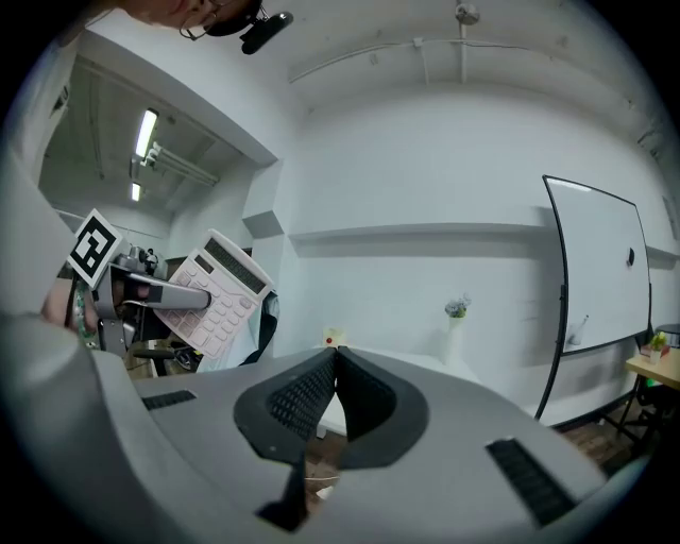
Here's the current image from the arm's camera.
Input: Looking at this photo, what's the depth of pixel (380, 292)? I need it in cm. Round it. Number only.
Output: 101
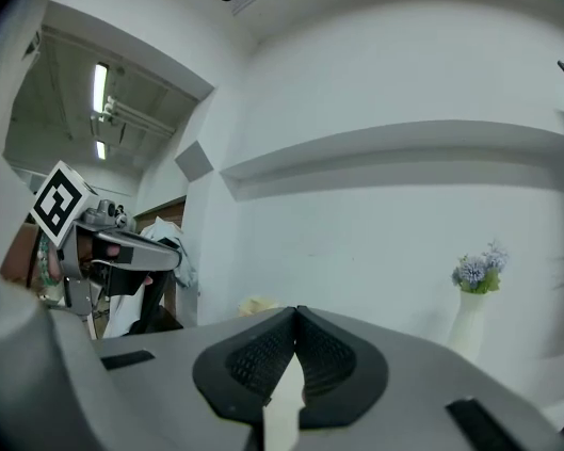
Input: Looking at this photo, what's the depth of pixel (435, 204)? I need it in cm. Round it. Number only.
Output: 41
